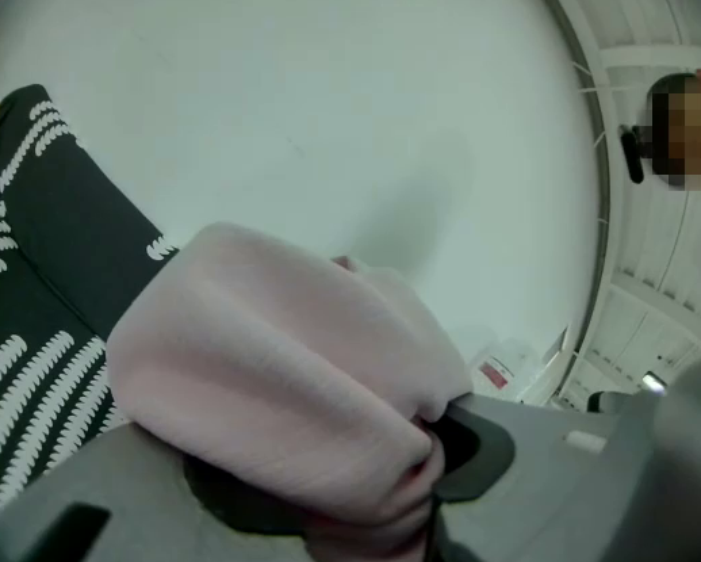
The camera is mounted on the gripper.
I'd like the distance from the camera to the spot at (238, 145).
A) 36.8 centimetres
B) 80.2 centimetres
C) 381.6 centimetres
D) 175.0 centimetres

A

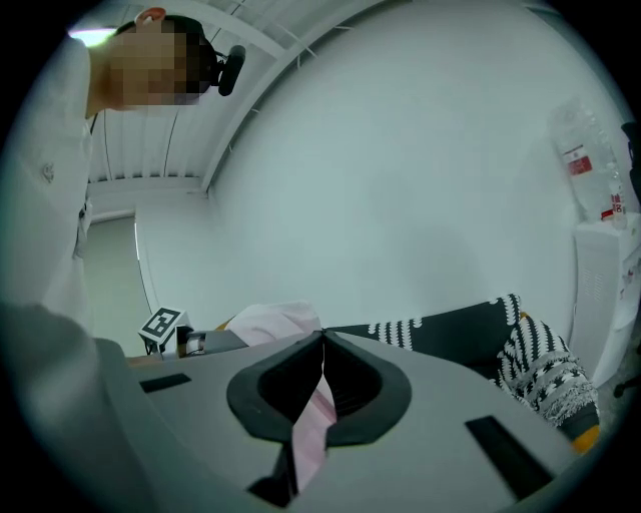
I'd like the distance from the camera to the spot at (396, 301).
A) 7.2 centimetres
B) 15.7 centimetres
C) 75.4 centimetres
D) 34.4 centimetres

C

